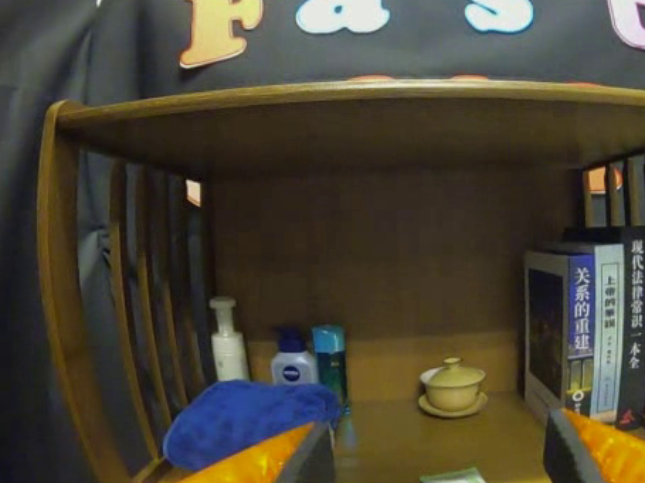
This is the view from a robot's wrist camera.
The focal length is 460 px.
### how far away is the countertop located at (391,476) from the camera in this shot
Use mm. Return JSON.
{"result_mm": 418}

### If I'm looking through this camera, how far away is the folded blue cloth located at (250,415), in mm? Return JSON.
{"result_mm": 488}

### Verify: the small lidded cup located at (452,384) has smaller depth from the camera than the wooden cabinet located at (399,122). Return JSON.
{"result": false}

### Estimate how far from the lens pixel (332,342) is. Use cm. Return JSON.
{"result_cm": 59}

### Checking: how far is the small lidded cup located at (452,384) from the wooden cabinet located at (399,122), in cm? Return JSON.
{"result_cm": 37}

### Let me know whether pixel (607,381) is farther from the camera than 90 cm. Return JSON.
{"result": false}

